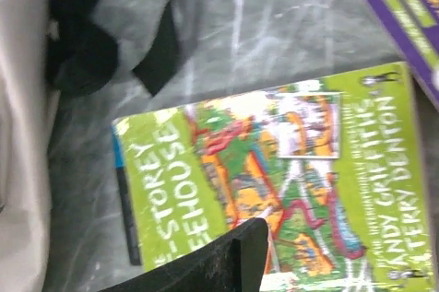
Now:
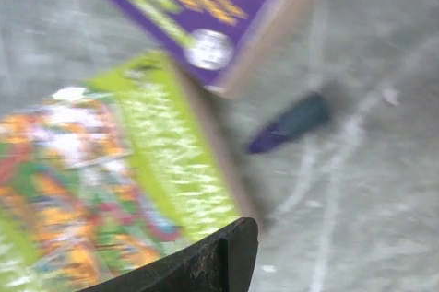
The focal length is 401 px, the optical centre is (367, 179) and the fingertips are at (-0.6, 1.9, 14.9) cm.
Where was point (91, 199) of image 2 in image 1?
[287, 191]
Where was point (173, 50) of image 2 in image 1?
[416, 65]
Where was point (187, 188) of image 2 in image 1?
[382, 210]
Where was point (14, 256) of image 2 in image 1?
[202, 221]
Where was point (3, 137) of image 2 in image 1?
[229, 111]
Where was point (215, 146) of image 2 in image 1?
[424, 175]
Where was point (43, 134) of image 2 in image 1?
[264, 116]
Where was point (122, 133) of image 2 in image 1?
[334, 134]
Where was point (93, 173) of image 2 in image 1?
[296, 167]
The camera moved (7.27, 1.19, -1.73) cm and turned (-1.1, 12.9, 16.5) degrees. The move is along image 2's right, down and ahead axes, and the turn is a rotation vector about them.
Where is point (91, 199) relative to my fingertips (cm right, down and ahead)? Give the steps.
Same point in image 1: (287, 191)
Lens distortion: small
With the camera's turn undone = (287, 191) rotated by (1.1, -12.9, -16.5) degrees = (195, 221)
Shift in x = 195 − 91 = 104 px
Pixels from centre = 195 − 367 = -172 px
Depth = (focal length × move right − pixels from centre × move ahead) ÷ shift = (401 × 7.27 − (-172) × (-1.73)) ÷ 104 = (2915.27 − 297.56) ÷ 104 = 2617.71 ÷ 104 = 25.2 cm
Right of the camera ≈ -17.5 cm
Down from the camera ≈ 1.3 cm
From the fingertips = (right, down, depth) − fingertips = (-17.5, 1.3, 25.2) − (-0.6, 1.9, 14.9) = (-16.9, -0.6, 10.3) cm
Between the fingers? no
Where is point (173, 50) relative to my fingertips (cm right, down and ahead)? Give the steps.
Same point in image 1: (416, 65)
Lens distortion: small
With the camera's turn undone = (416, 65) rotated by (1.1, -12.9, -16.5) degrees = (291, 60)
Shift in x = 291 − 173 = 118 px
Pixels from centre = 291 − 367 = -76 px
Depth = (focal length × move right − pixels from centre × move ahead) ÷ shift = (401 × 7.27 − (-76) × (-1.73)) ÷ 118 = (2915.27 − 131.48) ÷ 118 = 2783.79 ÷ 118 = 23.6 cm
Right of the camera = (x − centre x) × depth ÷ focal length = (173 − 367) × 23.6 ÷ 401 = -11.4 cm
Down from the camera = (y − centre y) × depth ÷ focal length = (50 − 179) × 23.6 ÷ 401 = -7.6 cm
From the fingertips = (right, down, depth) − fingertips = (-11.4, -7.6, 23.6) − (-0.6, 1.9, 14.9) = (-10.8, -9.5, 8.7) cm
Between the fingers? no
